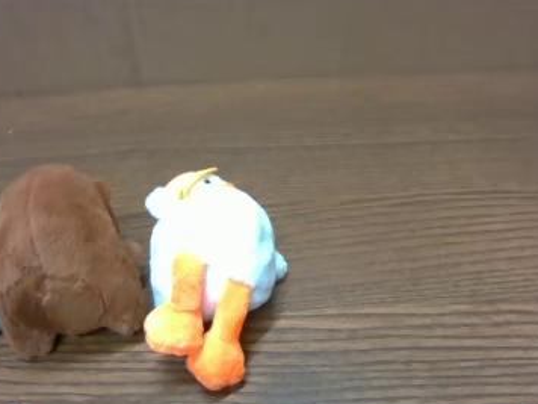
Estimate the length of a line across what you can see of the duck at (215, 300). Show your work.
Physical span ≈ 12.9 cm
Edges: (214, 389), (217, 174)
Apparent span = sqrt((217 - 214)^2 + (389 - 174)^2) = 215 px
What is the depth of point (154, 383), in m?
0.273
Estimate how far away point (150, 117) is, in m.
0.520
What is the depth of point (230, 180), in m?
0.421
